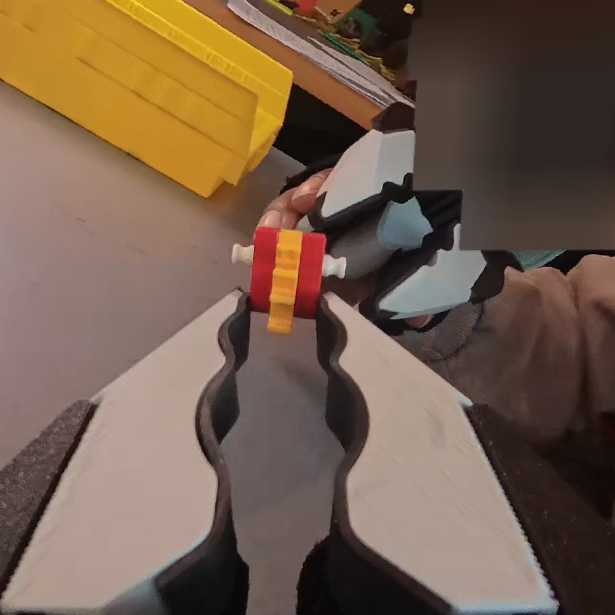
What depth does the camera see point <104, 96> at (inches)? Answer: 17.7
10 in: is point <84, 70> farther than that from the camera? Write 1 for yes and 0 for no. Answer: 1
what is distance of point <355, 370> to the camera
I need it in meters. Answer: 0.104
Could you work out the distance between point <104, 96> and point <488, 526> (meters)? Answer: 0.469
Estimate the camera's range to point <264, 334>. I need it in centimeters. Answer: 35.9
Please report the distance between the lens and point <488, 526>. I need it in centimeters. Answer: 7.2
